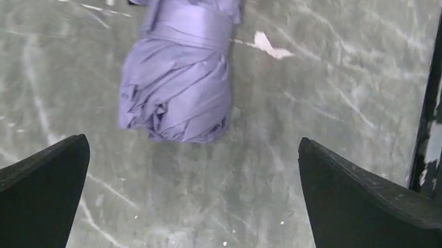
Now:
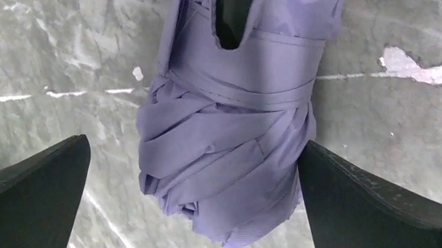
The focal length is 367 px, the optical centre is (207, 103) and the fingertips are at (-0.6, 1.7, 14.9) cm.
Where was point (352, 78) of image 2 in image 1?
[237, 42]
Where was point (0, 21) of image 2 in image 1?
out of view
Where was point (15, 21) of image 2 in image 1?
out of view
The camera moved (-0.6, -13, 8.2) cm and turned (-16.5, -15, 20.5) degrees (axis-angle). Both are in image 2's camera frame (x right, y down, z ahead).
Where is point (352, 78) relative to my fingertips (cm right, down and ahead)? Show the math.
Match in image 1: (237, 42)
Lens distortion: small
Corrected for the turn = (237, 42) rotated by (16.5, 15, -20.5) degrees = (296, -107)
Disparity in y = -107 − 78 = -185 px
Pixels from centre = -107 − 103 = -210 px
Depth = (focal length × move down − pixels from centre × move ahead) / disparity = (367 × (-13) − (-210) × 8.2) / (-185) = (-4771 − (-1722)) / (-185) = -3049 / (-185) = 16.5 cm
Right of the camera = (x − centre x) × depth / focal length = (352 − 207) × 16.5 / 367 = 6.5 cm
Down from the camera = (y − centre y) × depth / focal length = (78 − 103) × 16.5 / 367 = -1.1 cm
From the fingertips = (right, down, depth) − fingertips = (6.5, -1.1, 16.5) − (-0.6, 1.7, 14.9) = (7.1, -2.8, 1.6) cm
Between the fingers? no
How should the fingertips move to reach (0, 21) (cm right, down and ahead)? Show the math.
Match in image 1: out of view, so can't triangulate
Depth by eye ≈ 21.7 cm
Right of the camera ≈ -12.4 cm
Down from the camera ≈ -4.9 cm
From the fingertips = (right, down, depth) − fingertips = (-12.4, -4.9, 21.7) − (-0.6, 1.7, 14.9) = (-11.8, -6.6, 6.8) cm
Between the fingers? no
